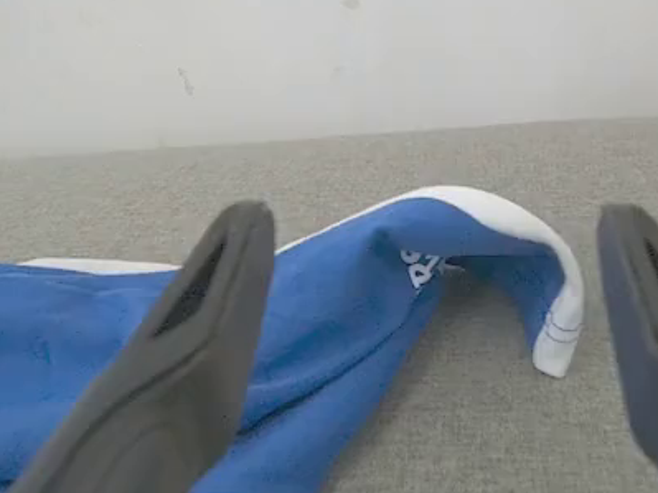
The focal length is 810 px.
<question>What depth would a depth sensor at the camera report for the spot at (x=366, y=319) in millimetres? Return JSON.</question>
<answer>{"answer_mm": 264}</answer>
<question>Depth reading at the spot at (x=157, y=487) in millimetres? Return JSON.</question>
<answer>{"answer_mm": 78}</answer>
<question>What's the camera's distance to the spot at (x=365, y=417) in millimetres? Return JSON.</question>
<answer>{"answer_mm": 269}</answer>
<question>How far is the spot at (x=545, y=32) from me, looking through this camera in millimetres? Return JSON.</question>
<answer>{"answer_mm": 489}</answer>
